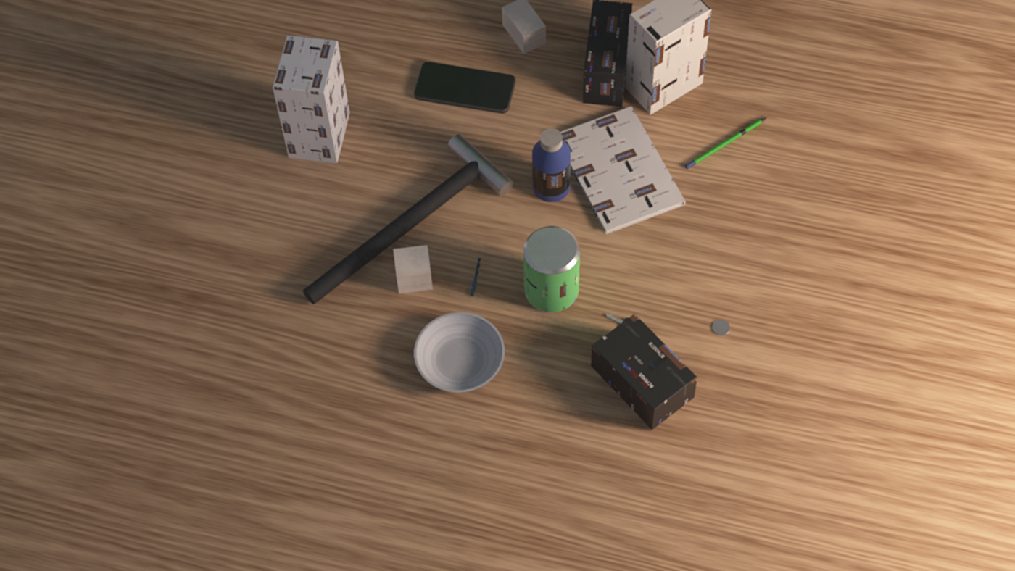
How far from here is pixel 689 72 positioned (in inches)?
99.51

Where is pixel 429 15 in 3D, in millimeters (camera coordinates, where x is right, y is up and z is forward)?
(-117, 406, 2652)

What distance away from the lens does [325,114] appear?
95.15 inches

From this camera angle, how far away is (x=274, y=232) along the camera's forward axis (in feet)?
8.087

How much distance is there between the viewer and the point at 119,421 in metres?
2.322

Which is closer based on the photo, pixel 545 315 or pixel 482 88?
pixel 545 315

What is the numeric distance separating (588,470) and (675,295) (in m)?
0.287

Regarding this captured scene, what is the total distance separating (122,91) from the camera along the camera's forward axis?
8.508 ft

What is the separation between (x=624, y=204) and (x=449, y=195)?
0.804 feet

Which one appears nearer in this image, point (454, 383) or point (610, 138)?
point (454, 383)

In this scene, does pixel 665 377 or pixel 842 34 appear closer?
pixel 665 377

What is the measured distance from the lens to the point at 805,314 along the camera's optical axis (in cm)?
238.0

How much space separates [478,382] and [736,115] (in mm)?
570

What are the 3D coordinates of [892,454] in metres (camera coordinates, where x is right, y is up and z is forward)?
(0.495, -0.218, 2.274)

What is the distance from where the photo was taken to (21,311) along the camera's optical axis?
2409mm

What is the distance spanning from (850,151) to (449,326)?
63.4cm

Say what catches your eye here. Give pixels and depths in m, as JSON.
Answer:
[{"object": "coin", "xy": [721, 327], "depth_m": 2.371}]

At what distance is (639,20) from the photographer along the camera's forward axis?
2424 millimetres
